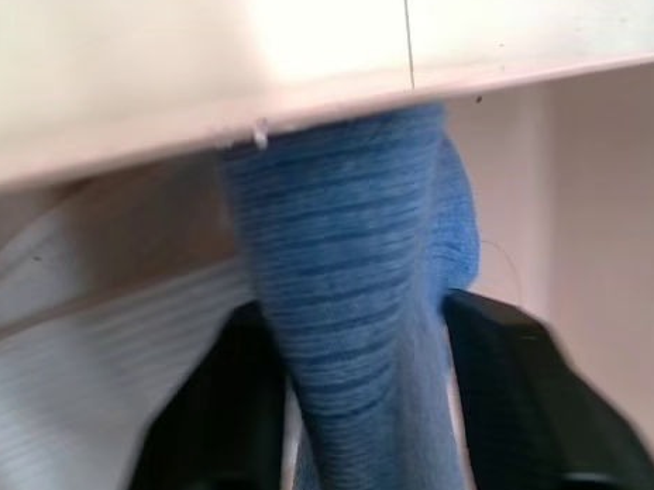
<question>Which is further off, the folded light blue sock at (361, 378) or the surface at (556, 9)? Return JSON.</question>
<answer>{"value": "surface at (556, 9)"}</answer>
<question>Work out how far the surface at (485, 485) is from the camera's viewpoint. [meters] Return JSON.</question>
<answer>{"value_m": 0.074}</answer>
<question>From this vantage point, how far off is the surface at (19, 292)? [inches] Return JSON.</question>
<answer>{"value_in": 4.0}</answer>
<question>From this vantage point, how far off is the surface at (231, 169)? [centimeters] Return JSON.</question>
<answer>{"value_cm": 6.6}</answer>
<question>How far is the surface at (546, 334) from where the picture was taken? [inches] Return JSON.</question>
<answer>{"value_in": 2.9}</answer>
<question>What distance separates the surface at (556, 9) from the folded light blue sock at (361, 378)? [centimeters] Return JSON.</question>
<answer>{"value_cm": 19.1}</answer>
